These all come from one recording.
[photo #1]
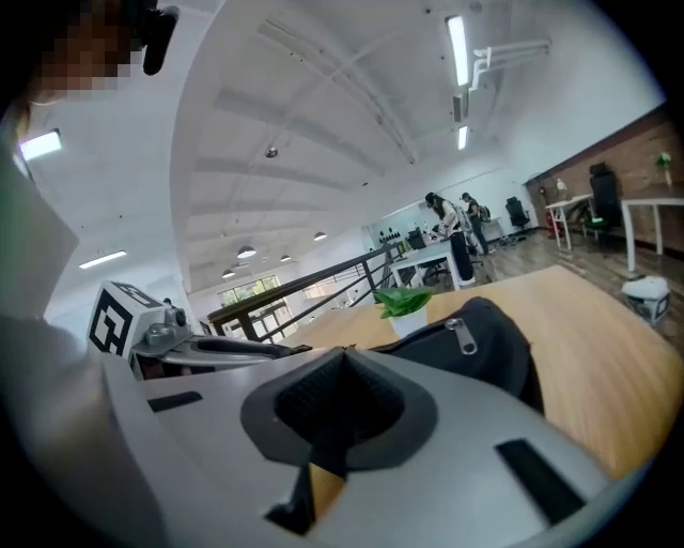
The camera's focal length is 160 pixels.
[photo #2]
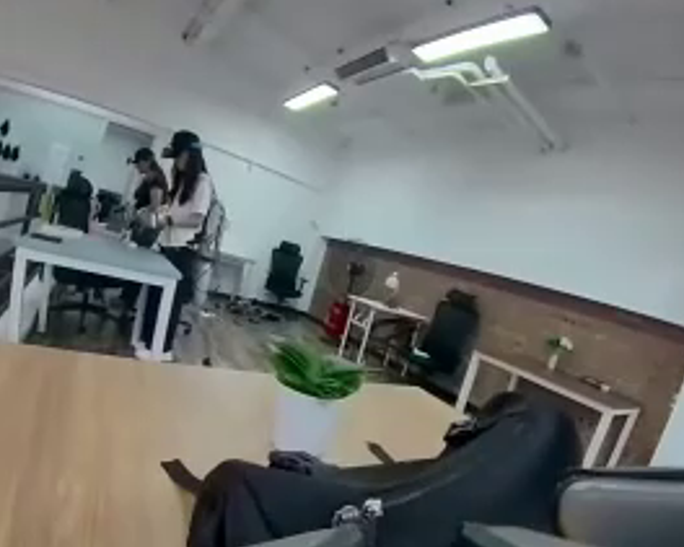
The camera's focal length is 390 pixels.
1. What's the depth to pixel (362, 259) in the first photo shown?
1.80 m
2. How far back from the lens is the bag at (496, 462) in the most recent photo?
0.28 m
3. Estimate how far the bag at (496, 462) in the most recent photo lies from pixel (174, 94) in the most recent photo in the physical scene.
6.43 m
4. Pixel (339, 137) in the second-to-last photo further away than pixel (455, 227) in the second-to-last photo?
yep
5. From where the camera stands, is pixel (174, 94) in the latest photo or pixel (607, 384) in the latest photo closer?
pixel (607, 384) in the latest photo
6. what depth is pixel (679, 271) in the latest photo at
2.28 m
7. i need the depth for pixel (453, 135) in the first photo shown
3.30 m
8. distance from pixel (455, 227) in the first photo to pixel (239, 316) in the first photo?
2.78 m
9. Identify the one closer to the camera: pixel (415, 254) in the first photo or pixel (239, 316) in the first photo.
pixel (239, 316) in the first photo
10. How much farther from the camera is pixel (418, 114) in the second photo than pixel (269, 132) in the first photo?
2.41 m
